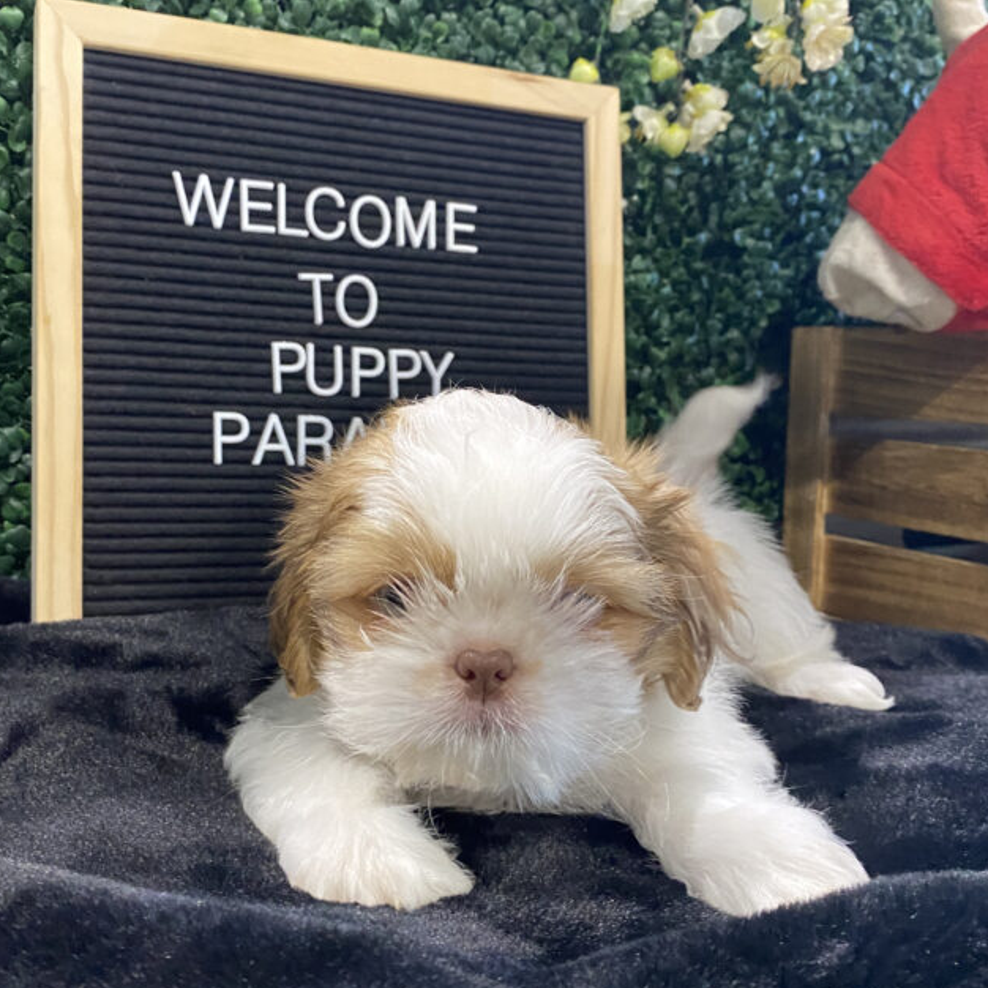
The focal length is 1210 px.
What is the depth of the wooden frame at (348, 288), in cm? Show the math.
Edges: (132, 8), (132, 615)
Real size ≈ 25.6 cm
Apparent size = 615 - 8 = 607 px
Depth = focal length × real size / apparent size = 1210 × 25.6 / 607 = 51.0 cm
